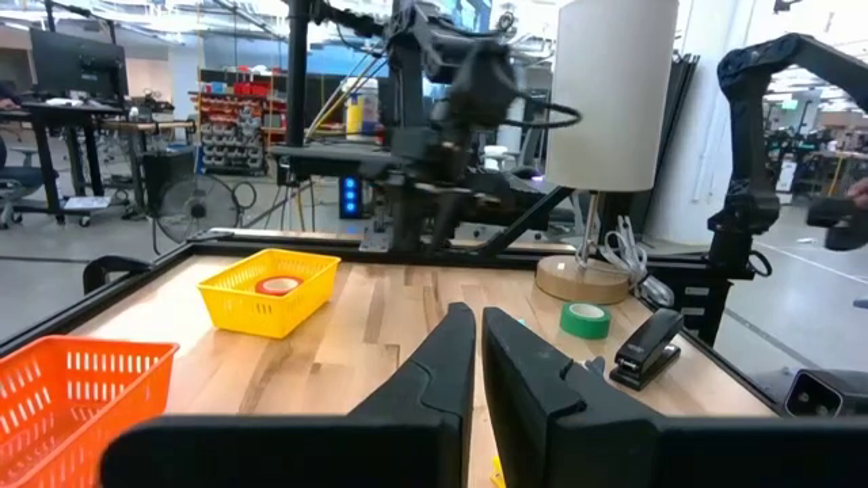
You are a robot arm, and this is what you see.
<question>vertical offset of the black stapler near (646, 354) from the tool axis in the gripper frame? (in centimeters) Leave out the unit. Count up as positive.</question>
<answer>-18.7</answer>
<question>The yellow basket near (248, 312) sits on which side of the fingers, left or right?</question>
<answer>left</answer>
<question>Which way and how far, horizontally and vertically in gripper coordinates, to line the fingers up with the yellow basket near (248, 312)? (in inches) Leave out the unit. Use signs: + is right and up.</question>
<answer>(-8.4, -6.7)</answer>
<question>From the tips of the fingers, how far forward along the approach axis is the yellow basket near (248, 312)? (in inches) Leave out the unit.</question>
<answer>12.7</answer>
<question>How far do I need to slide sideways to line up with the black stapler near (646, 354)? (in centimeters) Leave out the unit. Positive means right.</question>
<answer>19.2</answer>
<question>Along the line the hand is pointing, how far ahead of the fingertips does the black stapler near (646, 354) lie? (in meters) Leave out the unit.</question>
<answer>0.269</answer>
